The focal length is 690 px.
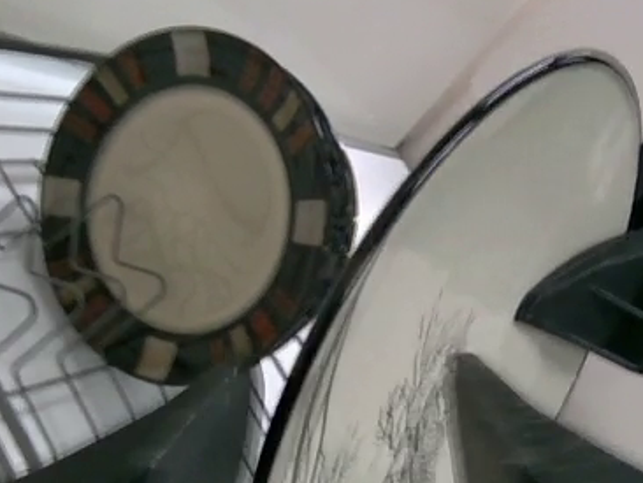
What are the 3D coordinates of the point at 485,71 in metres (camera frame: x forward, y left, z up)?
(1.005, -0.241, 0.248)

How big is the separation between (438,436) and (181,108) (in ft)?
0.946

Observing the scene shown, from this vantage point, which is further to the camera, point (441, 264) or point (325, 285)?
point (325, 285)

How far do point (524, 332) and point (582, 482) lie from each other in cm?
19.5

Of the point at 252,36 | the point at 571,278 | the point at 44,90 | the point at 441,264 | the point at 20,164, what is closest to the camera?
the point at 441,264

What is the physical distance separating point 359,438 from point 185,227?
275mm

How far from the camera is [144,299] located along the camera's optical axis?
1.494 ft

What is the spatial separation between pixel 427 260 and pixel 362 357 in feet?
0.098

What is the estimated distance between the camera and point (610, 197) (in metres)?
0.253

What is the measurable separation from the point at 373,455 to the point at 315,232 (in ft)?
0.714

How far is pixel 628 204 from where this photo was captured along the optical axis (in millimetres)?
264

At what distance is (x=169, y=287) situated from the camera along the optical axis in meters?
0.446

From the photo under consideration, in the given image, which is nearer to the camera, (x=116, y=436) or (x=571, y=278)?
(x=116, y=436)

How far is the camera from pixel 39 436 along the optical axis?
16.47 inches

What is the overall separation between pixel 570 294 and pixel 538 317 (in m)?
0.018

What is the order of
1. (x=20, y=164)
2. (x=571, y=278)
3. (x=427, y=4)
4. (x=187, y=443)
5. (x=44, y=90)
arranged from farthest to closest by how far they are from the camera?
(x=427, y=4) > (x=44, y=90) > (x=20, y=164) > (x=571, y=278) > (x=187, y=443)

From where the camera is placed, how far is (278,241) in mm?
414

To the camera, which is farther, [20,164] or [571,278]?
[20,164]

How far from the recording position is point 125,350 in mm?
460

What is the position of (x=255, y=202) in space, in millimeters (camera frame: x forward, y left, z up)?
(419, 39, 23)

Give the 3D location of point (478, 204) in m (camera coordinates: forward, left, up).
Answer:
(0.184, -0.042, 0.010)

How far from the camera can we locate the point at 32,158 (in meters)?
0.562

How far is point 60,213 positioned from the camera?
486mm
